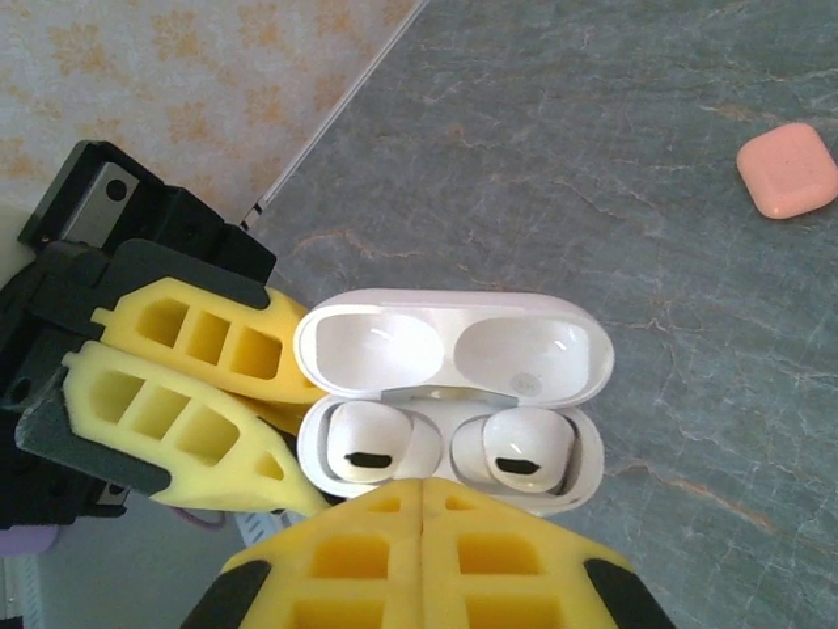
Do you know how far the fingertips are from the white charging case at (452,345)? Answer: 29mm
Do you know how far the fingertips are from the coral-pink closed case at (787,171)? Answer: 337mm
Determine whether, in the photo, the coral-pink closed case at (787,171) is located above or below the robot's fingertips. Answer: above
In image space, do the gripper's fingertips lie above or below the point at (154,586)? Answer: above
